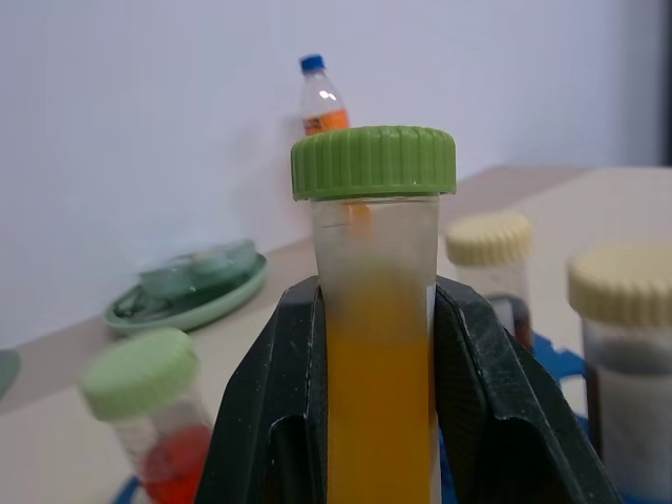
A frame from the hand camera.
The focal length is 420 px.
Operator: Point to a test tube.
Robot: <376, 348>
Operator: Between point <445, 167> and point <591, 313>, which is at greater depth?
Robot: point <591, 313>
